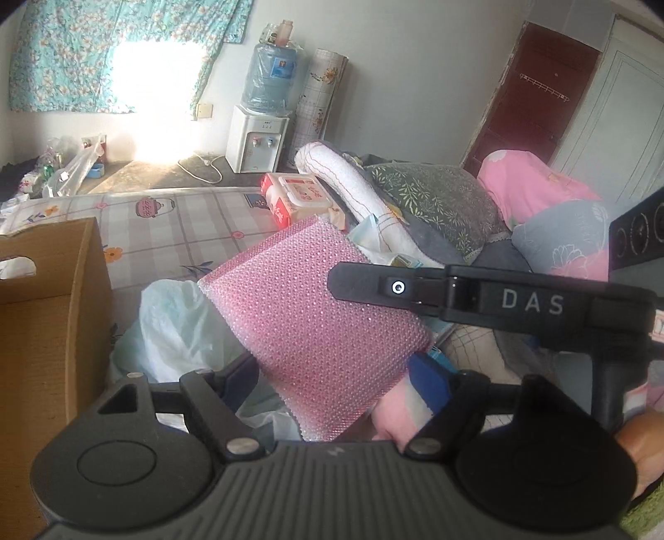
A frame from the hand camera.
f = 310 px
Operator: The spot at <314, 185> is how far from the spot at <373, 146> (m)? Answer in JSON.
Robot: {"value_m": 1.79}
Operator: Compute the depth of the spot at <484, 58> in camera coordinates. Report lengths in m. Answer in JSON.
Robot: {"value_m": 1.84}
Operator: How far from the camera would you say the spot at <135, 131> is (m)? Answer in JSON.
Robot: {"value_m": 1.31}
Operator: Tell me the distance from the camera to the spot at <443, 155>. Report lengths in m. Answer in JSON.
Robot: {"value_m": 2.52}
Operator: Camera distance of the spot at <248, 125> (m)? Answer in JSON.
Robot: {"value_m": 1.43}
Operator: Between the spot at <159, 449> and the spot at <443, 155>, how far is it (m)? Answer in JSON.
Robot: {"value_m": 2.92}
